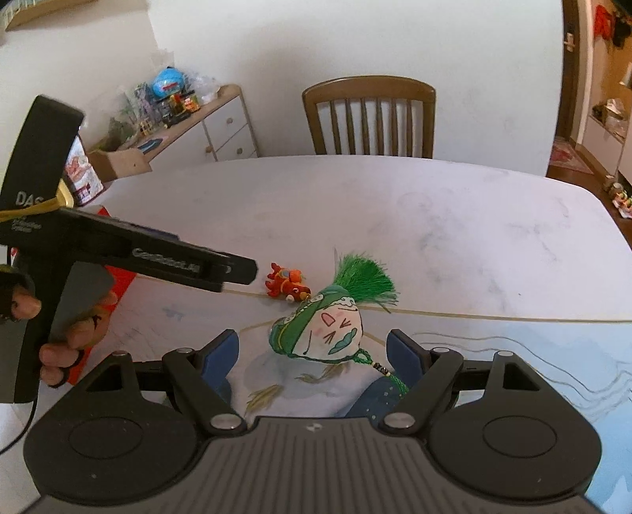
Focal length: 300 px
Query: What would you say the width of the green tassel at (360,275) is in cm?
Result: 5.7
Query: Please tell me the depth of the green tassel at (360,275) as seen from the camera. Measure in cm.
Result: 29.0
